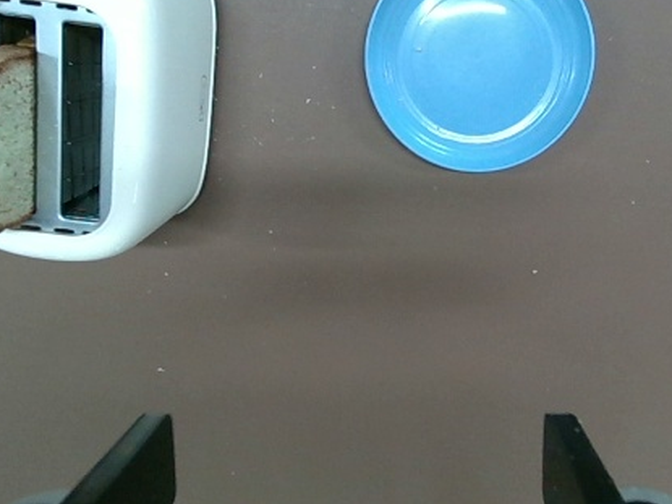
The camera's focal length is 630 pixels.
In standard image coordinates, is the x value of the toaster less than half the image width?
Yes
Camera's-eye view: which sideways move, right or left, would risk hitting the toaster?
Left
